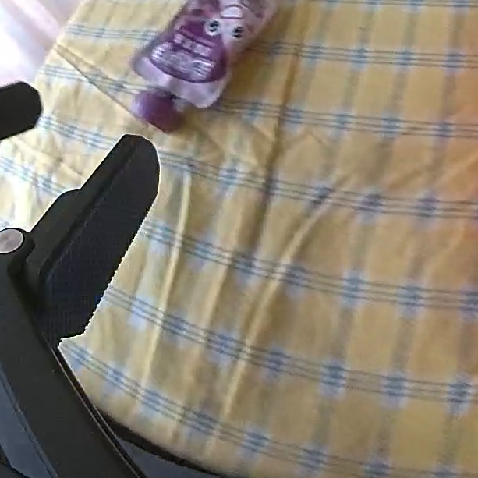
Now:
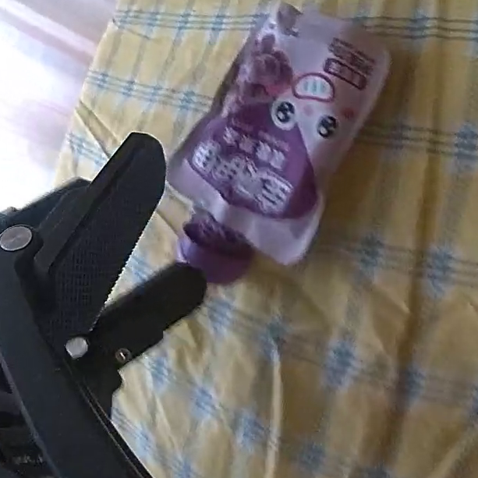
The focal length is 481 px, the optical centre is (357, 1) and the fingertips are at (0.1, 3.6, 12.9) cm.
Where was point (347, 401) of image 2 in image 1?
[231, 201]
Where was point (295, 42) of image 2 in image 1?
out of view
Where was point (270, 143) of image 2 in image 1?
[202, 43]
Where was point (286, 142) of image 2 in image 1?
[212, 41]
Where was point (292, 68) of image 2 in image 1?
[221, 2]
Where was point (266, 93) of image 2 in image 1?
[203, 15]
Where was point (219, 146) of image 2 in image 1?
[170, 45]
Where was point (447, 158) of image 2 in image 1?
[304, 58]
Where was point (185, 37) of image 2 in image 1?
[147, 2]
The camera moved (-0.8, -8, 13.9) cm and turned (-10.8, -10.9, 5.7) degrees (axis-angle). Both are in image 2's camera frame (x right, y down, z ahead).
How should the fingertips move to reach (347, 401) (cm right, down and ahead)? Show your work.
Match in image 1: (231, 201)
Lens distortion: too large to triangulate
Depth ~ 13.2 cm
Right of the camera ~ -0.4 cm
Down from the camera ~ 14.8 cm
From the fingertips = (right, down, depth) - fingertips = (-0.4, 14.8, 13.2) - (0.1, 3.6, 12.9) = (-0.5, 11.2, 0.3) cm
If I closed now, would that point be between the fingertips? no
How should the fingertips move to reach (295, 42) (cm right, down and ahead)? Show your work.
Match in image 1: out of view, so can't triangulate
Depth ~ 18.2 cm
Right of the camera = (x - centre x) * depth / focal length = (295 - 357) * 18.2 / 481 = -2.3 cm
Down from the camera = (y - centre y) * depth / focal length = (42 - 1) * 18.2 / 481 = 1.6 cm
From the fingertips = (right, down, depth) - fingertips = (-2.3, 1.6, 18.2) - (0.1, 3.6, 12.9) = (-2.4, -2.0, 5.3) cm
If I closed now, would that point be between the fingertips? no
